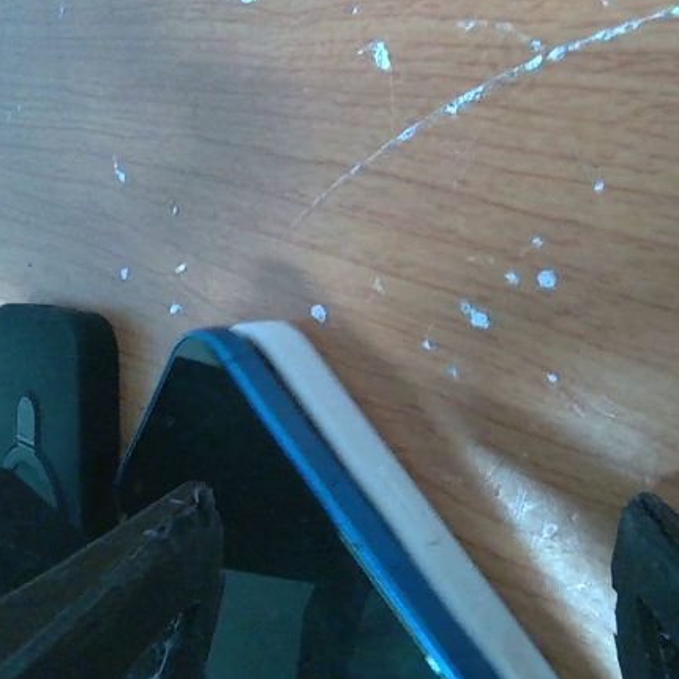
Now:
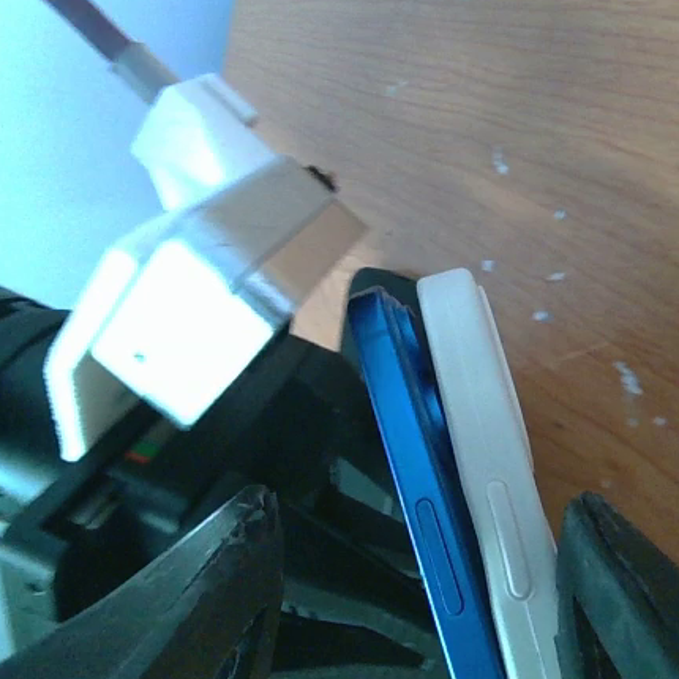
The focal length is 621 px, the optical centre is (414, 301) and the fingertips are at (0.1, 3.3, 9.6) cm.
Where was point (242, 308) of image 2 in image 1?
out of view
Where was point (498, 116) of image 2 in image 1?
[109, 127]
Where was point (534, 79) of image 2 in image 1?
[134, 88]
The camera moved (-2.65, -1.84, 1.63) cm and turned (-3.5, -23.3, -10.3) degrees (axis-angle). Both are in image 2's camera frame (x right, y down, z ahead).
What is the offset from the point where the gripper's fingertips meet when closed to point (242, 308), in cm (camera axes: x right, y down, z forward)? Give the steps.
Match in image 1: out of view, so can't triangulate
Depth by eye ≈ 9.9 cm
Right of the camera = (x - centre x) * depth / focal length = (242 - 414) * 9.9 / 621 = -2.7 cm
Down from the camera = (y - centre y) * depth / focal length = (308 - 301) * 9.9 / 621 = 0.1 cm
Offset = (right, down, depth) - fingertips = (-2.7, 0.1, 9.9) - (0.1, 3.3, 9.6) = (-2.8, -3.2, 0.3) cm
If I closed now, would that point be between the fingertips? no
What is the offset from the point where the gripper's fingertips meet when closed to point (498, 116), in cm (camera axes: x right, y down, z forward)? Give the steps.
Match in image 1: (109, 127)
Lens distortion: small
With the camera's turn undone = (109, 127) rotated by (3.5, 23.3, 10.3) degrees = (414, 77)
Disparity in x = 414 - 498 = -84 px
Pixels from centre = 414 - 414 = 0 px
Depth = (focal length * move right - pixels from centre * move ahead) / disparity = (621 * (-2.65) - 0 * 1.63) / (-84) = (-1645.65 - 0) / (-84) = -1645.65 / (-84) = 19.6 cm
Right of the camera = (x - centre x) * depth / focal length = (498 - 414) * 19.6 / 621 = 2.7 cm
Down from the camera = (y - centre y) * depth / focal length = (116 - 301) * 19.6 / 621 = -5.8 cm
Offset = (right, down, depth) - fingertips = (2.7, -5.8, 19.6) - (0.1, 3.3, 9.6) = (2.6, -9.1, 10.0) cm
If I closed now, would that point be between the fingertips? no
